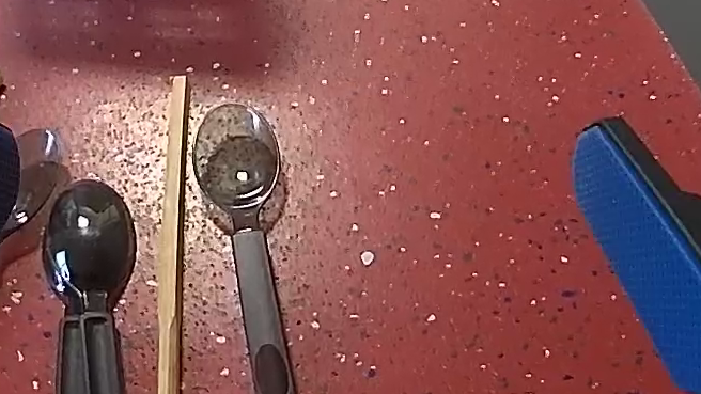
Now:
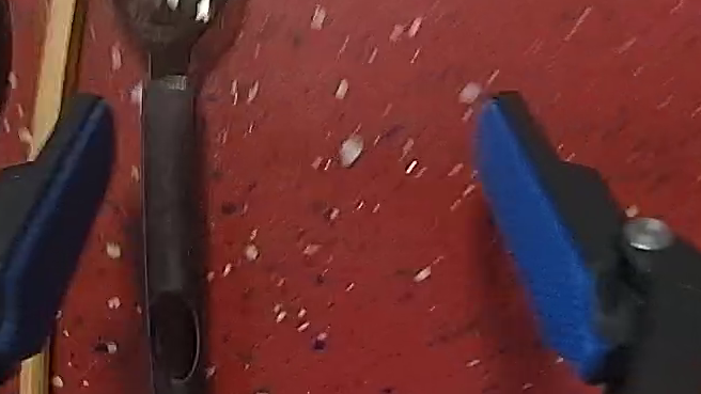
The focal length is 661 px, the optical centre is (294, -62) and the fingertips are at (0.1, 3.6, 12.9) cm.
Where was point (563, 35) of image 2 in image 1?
[487, 178]
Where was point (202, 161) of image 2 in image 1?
[273, 275]
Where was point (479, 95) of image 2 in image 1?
[440, 216]
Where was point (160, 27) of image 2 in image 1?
[239, 201]
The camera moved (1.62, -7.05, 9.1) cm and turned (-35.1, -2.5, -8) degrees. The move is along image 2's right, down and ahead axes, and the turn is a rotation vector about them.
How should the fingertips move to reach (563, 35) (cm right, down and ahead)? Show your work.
Same point in image 1: (487, 178)
Lens distortion: too large to triangulate
Depth ≈ 14.5 cm
Right of the camera ≈ 6.3 cm
Down from the camera ≈ 2.3 cm
From the fingertips = (right, down, depth) - fingertips = (6.3, 2.3, 14.5) - (0.1, 3.6, 12.9) = (6.2, -1.3, 1.6) cm
Is that point where the fingertips would close? no
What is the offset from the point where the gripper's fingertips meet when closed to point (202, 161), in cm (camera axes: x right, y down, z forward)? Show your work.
Same point in image 1: (273, 275)
Lens distortion: too large to triangulate
Depth ≈ 13.5 cm
Right of the camera ≈ -2.0 cm
Down from the camera ≈ 4.8 cm
From the fingertips = (right, down, depth) - fingertips = (-2.0, 4.8, 13.5) - (0.1, 3.6, 12.9) = (-2.1, 1.2, 0.6) cm
Is that point where the fingertips would close? maybe
